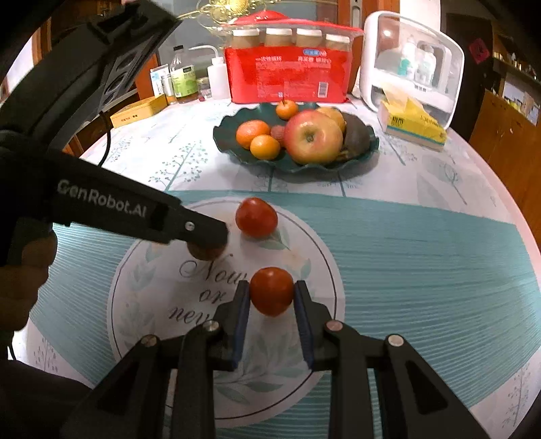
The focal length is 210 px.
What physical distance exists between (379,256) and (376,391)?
0.369ft

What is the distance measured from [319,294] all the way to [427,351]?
10.6cm

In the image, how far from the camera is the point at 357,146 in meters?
0.22

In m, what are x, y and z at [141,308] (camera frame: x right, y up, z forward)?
(-0.108, -0.063, 0.139)

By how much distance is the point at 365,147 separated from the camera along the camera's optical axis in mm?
224

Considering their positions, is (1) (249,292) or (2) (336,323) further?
(1) (249,292)

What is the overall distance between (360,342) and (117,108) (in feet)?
6.17

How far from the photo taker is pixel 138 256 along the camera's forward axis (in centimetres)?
17.1

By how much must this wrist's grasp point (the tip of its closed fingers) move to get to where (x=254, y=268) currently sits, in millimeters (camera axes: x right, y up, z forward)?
(-14, 8, 33)

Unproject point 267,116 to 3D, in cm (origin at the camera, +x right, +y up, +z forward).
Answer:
(-0.7, 21.3, 33.6)

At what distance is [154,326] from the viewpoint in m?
0.13

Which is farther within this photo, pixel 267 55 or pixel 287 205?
pixel 267 55

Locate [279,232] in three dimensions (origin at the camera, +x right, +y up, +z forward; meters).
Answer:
(0.007, 0.000, 0.183)

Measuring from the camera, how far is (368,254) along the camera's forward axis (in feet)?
0.54

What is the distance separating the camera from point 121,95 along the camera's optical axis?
1.11m

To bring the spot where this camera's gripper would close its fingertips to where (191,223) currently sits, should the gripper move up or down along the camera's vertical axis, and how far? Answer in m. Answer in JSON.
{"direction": "up", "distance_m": 0.042}

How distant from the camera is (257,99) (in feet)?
1.36

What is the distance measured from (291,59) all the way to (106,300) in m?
0.51

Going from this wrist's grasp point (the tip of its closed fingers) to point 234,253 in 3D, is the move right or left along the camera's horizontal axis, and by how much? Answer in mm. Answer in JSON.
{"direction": "left", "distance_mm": 32}

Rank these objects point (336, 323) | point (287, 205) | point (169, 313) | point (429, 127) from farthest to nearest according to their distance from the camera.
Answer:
1. point (429, 127)
2. point (287, 205)
3. point (169, 313)
4. point (336, 323)

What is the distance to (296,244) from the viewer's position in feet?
0.57

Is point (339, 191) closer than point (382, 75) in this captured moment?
Yes

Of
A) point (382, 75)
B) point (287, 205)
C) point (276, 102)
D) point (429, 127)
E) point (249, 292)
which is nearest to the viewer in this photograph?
point (249, 292)

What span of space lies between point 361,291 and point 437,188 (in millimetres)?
216

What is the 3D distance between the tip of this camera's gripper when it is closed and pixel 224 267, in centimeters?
5.2

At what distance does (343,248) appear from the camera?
0.559 ft

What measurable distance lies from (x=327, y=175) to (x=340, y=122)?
0.08m
